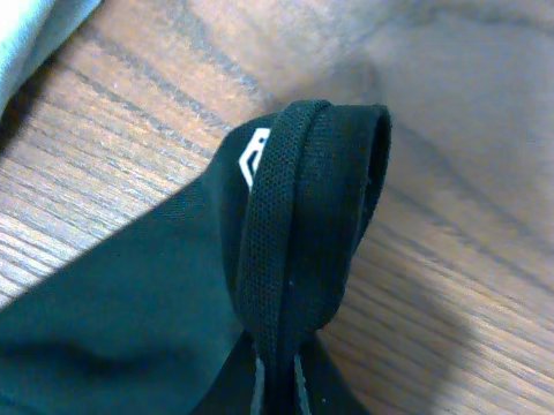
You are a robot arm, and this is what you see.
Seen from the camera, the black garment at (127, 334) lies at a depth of 13.4 cm.
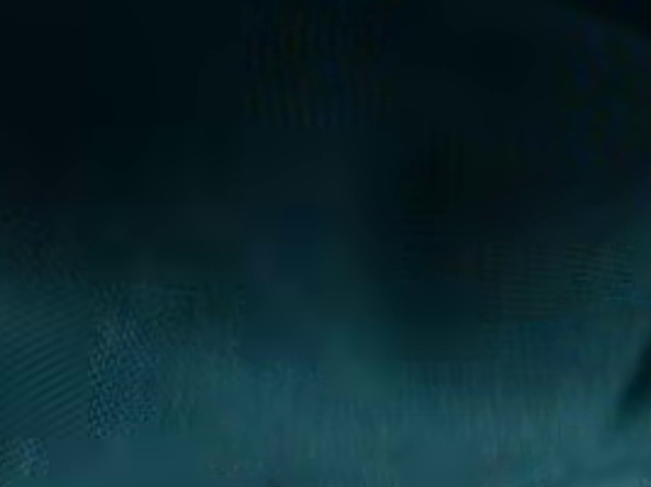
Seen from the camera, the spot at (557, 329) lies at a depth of 9.8 cm.
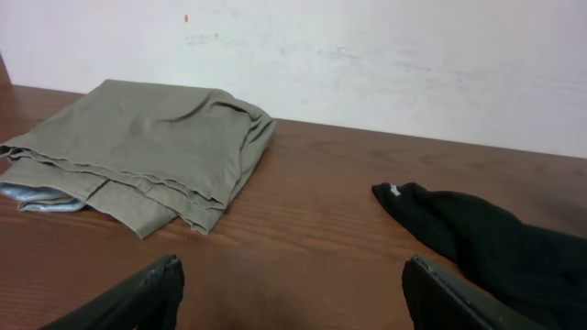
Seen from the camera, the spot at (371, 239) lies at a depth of 35.5 cm.
